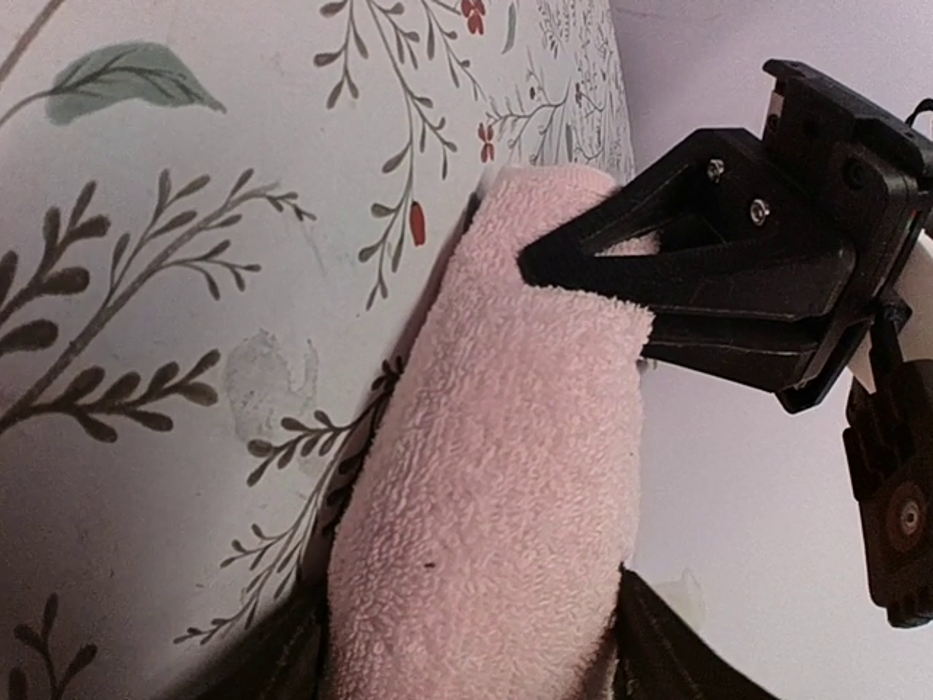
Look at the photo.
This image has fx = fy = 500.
Operator: My fingers need to get to the pink towel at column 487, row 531. Left or right, up or down, forward or back, by how much each? Reply in plain English.
Robot: Move 0.2 cm to the right, 2.3 cm up and 0.1 cm back.
